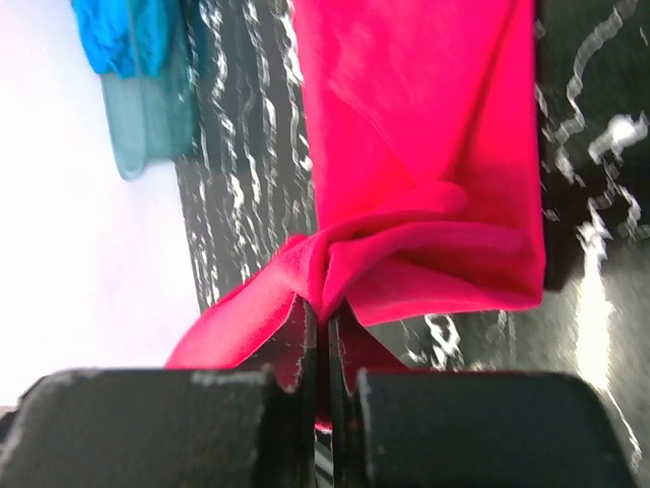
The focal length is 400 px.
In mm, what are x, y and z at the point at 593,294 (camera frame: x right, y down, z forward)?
(128, 22, 190)

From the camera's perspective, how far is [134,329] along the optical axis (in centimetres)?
70.4

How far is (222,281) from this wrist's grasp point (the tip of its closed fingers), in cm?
47.1

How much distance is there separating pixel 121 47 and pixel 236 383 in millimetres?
750

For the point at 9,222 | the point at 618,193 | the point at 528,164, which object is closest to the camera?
the point at 618,193

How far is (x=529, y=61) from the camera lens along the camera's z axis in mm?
191

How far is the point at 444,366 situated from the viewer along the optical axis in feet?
0.90

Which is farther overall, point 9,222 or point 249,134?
point 9,222

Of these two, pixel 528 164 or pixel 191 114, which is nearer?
pixel 528 164

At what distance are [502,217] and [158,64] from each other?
0.57 metres

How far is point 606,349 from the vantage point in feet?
0.62

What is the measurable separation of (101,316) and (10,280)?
13.9 cm

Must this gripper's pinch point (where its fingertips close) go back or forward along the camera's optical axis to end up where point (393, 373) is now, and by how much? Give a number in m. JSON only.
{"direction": "back", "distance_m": 0.115}

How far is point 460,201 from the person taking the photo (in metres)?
0.21

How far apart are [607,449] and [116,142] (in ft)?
2.52

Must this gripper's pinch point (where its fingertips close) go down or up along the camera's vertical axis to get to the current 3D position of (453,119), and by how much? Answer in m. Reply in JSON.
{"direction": "up", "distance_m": 0.090}

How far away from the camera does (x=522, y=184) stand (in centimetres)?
19.9

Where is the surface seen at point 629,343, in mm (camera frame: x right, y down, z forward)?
(139, 44, 182)

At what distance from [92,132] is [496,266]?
0.69 metres

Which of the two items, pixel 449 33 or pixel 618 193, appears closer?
pixel 618 193

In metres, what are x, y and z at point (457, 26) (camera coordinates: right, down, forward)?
(0.068, -0.117, 0.209)

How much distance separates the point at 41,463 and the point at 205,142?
565 millimetres

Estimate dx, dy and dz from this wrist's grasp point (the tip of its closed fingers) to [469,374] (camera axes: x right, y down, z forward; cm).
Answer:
(1.4, -0.8, -11.5)

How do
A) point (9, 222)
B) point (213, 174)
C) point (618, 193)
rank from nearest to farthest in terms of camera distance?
point (618, 193)
point (213, 174)
point (9, 222)

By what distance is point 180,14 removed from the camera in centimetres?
53.6

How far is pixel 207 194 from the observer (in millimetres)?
579

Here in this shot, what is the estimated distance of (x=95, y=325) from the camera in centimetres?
66.7
